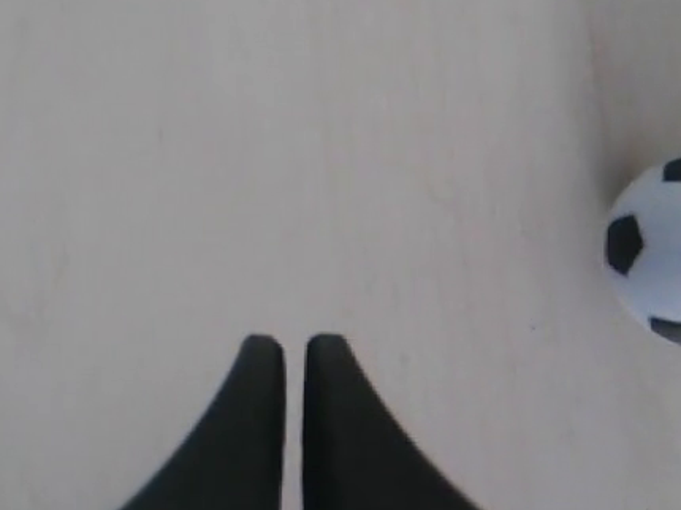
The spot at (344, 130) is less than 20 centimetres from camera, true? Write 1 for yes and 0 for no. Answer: 1
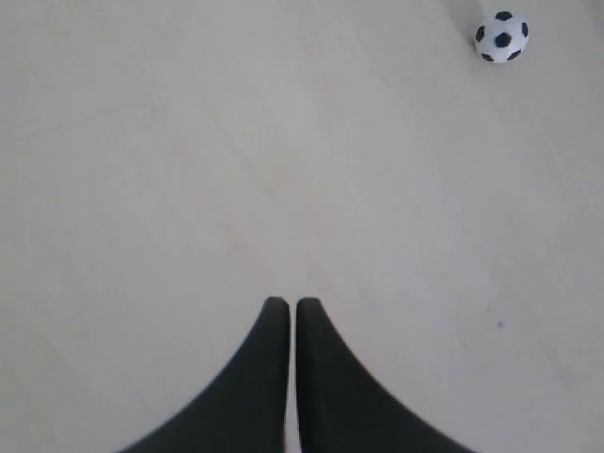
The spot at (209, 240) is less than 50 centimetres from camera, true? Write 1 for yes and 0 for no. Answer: 1
